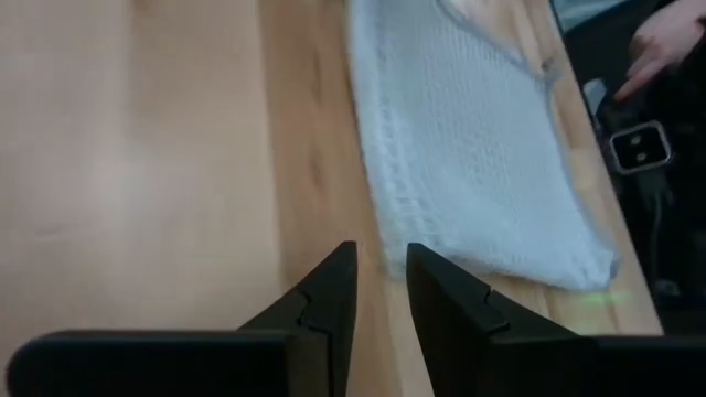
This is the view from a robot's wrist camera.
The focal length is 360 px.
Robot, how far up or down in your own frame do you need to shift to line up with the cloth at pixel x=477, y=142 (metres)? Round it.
0.02 up

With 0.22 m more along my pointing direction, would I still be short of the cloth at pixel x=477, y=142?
no

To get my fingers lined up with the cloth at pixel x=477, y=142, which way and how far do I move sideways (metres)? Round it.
0.06 to the right

